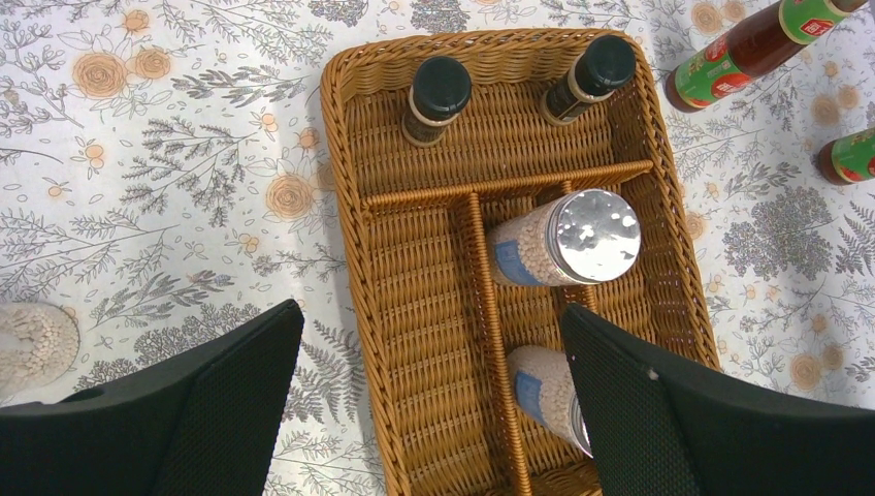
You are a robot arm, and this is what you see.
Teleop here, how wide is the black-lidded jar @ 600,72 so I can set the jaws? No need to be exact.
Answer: 4 cm.
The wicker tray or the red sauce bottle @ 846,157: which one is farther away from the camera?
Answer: The red sauce bottle.
